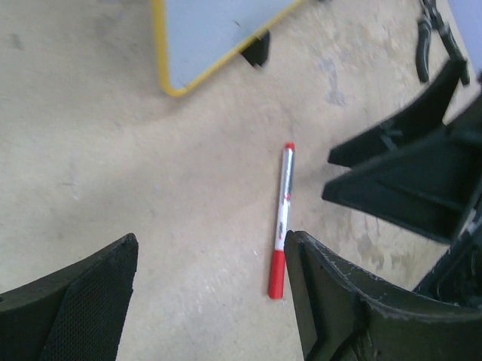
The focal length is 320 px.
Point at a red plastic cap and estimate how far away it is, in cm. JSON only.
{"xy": [277, 276], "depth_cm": 28.3}
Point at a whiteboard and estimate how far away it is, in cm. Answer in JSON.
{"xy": [206, 29], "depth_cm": 22.2}
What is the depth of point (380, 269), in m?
0.359
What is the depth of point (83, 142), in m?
0.229
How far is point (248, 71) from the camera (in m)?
0.309
